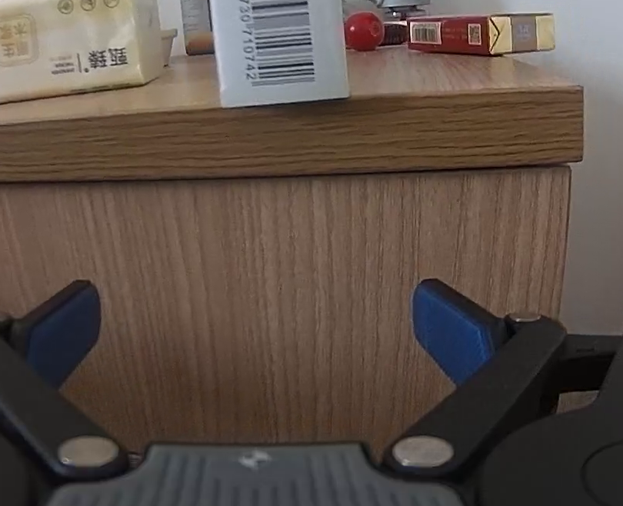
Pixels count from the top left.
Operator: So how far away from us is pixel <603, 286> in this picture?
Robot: 66.4cm.
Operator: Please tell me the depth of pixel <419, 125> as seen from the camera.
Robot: 17.6cm.
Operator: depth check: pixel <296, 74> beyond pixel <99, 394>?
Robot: No.
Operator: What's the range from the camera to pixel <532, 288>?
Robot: 20.1cm.
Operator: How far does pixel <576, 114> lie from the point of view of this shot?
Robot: 16.7cm.
